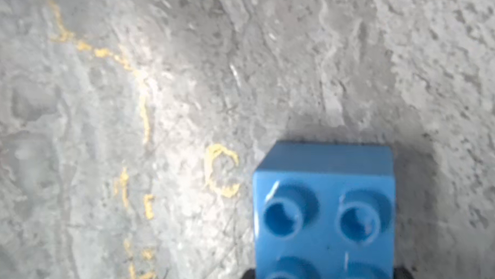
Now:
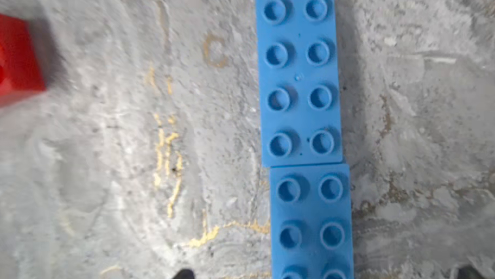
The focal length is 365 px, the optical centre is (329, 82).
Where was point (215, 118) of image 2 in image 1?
[209, 267]
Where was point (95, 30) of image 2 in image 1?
[42, 101]
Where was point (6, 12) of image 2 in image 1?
out of view
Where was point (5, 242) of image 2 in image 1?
out of view
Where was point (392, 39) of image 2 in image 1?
out of view
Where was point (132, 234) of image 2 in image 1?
out of view
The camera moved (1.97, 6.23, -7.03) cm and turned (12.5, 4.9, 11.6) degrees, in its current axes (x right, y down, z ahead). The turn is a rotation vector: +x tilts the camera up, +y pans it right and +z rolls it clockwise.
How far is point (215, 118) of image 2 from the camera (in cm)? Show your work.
Match in image 1: (209, 267)
Lens distortion: small, but non-square pixels can throw off triangulation
Depth ≈ 15.8 cm
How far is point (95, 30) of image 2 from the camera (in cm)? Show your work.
Match in image 1: (42, 101)
Lens distortion: small
With the camera's turn undone = (42, 101) rotated by (-12.5, -4.9, -11.6) degrees = (-11, 257)
Disparity in y = 257 - 30 = 227 px
Pixels from centre = 257 - 82 = 175 px
Depth = (focal length * move down - pixels from centre * move ahead) / disparity = (365 * 6.23 - 175 * (-7.03)) / 227 = (2273.95 - (-1230.25)) / 227 = 3504.2 / 227 = 15.4 cm
